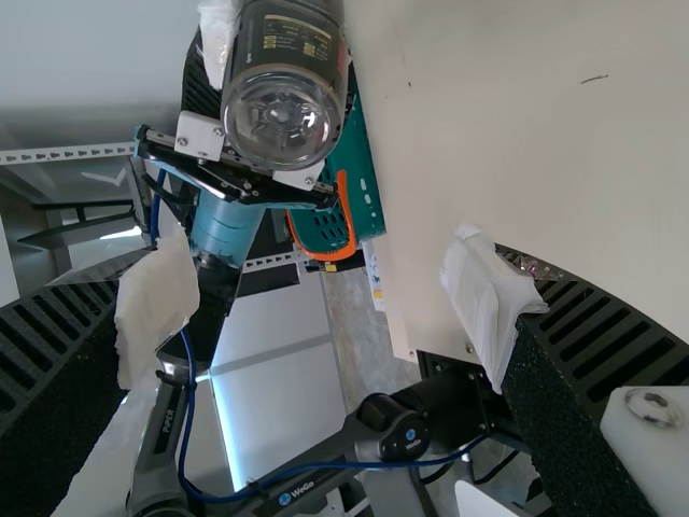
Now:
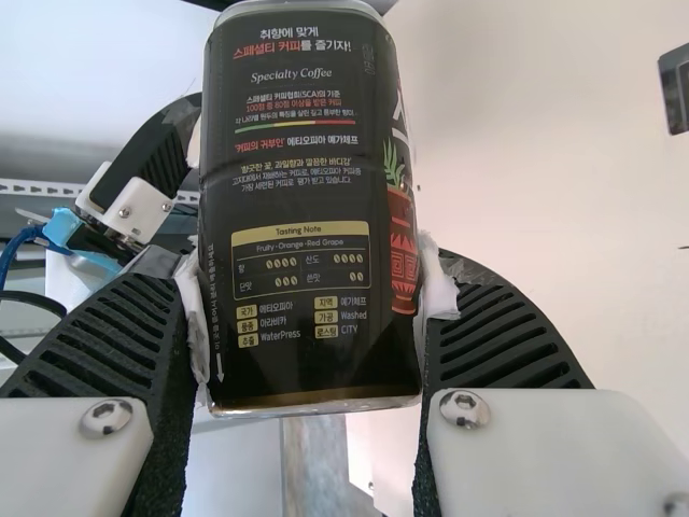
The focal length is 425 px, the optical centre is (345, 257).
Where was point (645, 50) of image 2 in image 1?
out of view
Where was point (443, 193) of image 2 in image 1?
[428, 85]
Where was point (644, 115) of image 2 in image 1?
out of view
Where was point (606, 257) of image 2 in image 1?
[541, 105]
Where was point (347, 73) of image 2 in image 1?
out of view
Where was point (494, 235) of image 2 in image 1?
[468, 109]
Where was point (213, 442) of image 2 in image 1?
[276, 367]
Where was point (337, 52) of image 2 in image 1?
out of view
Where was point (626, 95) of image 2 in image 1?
out of view
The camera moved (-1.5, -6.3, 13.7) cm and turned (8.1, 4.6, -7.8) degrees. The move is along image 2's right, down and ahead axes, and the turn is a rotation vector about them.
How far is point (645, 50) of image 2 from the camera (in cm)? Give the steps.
Same point in image 1: out of view, so can't triangulate
Depth ≈ 27.0 cm
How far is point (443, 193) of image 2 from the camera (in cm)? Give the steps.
Same point in image 1: (428, 85)
Lens distortion: small
Corrected for the turn = (428, 85) rotated by (-8.1, -4.6, 7.8) degrees = (408, 163)
Disparity in x = 408 - 443 = -35 px
Pixels from centre = 408 - 345 = 63 px
Depth = (focal length × move right - pixels from centre × move ahead) / disparity = (425 × (-1.5) - 63 × 13.7) / (-35) = (-637.5 - 863.1) / (-35) = -1500.6 / (-35) = 42.9 cm
